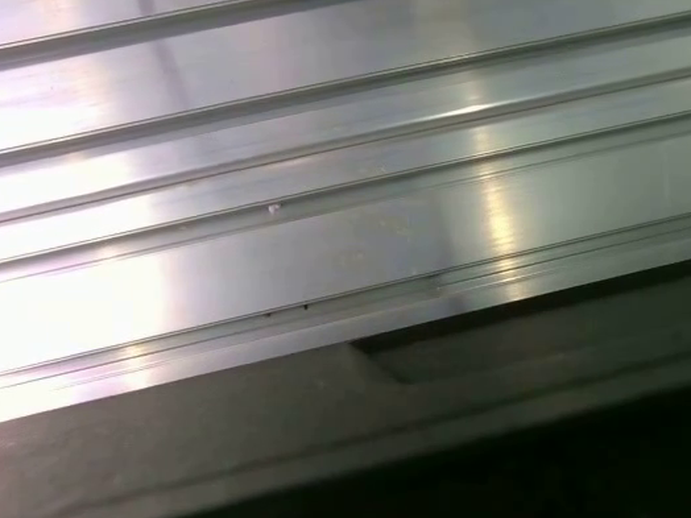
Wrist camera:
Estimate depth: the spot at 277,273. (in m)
Approx. 0.201 metres

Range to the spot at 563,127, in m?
Approx. 0.206 metres

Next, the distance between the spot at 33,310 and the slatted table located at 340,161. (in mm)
Approx. 129 millimetres

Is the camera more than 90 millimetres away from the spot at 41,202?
Yes

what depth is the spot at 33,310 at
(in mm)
Approx. 199 millimetres

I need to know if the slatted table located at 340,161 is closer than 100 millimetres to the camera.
No

